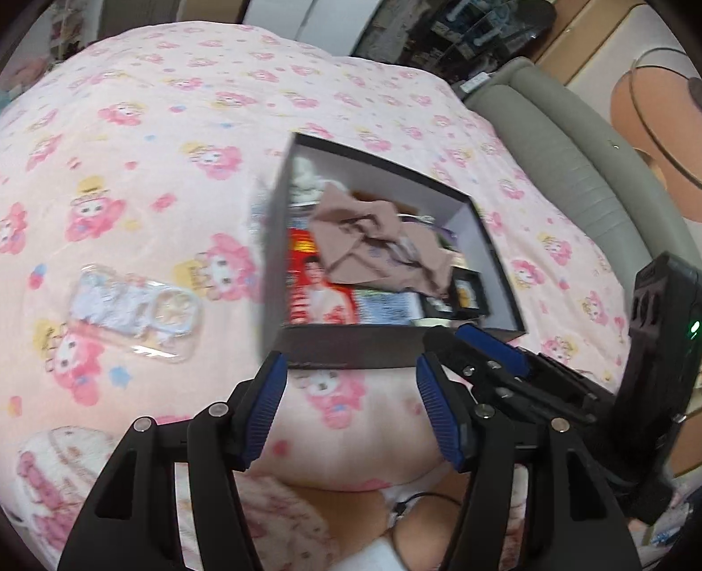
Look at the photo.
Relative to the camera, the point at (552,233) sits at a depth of 55 cm.
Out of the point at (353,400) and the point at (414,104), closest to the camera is the point at (353,400).
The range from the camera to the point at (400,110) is 75 cm.
